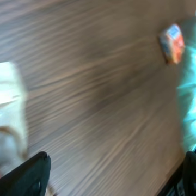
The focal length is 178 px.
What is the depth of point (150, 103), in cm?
39.3
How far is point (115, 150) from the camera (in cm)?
33.7
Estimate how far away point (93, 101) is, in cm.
30.0
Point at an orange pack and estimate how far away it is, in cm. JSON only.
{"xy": [173, 44], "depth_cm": 39.6}
